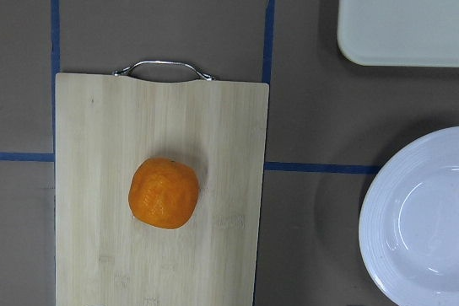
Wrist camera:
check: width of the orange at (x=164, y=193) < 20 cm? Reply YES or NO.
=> YES
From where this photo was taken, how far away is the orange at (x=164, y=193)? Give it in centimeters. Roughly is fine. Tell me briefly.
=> Seen from the camera, the orange at (x=164, y=193) lies at a depth of 39 cm.
